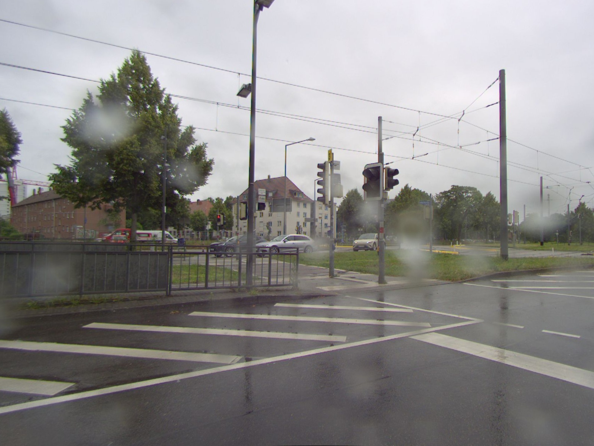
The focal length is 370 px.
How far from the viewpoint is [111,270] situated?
6.81m

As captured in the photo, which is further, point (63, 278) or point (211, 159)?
point (211, 159)

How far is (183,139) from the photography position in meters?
29.6

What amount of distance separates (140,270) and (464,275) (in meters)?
8.64

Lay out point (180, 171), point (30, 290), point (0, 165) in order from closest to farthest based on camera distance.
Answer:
point (30, 290)
point (0, 165)
point (180, 171)

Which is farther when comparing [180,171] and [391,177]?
[180,171]

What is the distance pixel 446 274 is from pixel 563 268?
18.2 ft

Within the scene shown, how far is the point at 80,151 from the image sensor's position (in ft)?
86.7

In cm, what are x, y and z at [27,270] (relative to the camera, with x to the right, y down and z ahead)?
(-437, 74, 626)

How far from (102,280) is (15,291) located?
1209 millimetres

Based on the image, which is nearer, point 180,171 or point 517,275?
point 517,275

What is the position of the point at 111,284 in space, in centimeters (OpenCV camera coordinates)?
(-334, 107, 685)

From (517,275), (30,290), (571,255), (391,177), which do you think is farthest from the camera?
(571,255)

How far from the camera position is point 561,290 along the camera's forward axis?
8175mm

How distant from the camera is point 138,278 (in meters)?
7.02

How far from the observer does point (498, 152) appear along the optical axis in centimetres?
1630

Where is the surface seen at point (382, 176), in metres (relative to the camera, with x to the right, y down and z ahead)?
(2.35, -1.21, 9.83)

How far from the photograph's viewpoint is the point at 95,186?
27.8m

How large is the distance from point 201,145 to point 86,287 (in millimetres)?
26026

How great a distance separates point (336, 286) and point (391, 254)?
13.4 metres

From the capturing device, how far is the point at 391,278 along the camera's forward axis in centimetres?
1019

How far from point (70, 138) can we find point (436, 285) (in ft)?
92.1

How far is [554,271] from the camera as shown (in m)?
11.6
